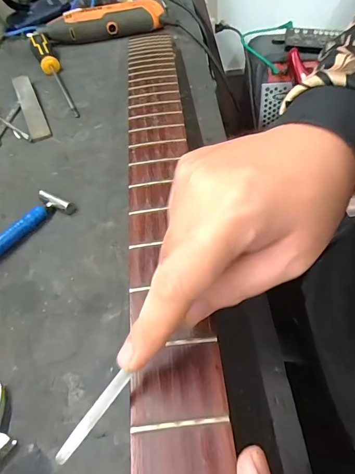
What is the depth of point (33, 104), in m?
0.479
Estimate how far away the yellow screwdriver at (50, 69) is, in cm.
54.8
